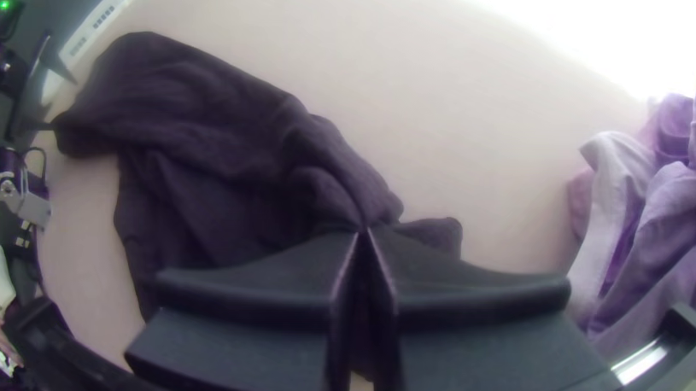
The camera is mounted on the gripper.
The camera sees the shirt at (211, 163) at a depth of 230 mm.
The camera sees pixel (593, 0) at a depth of 262 mm.
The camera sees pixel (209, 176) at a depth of 232 mm.
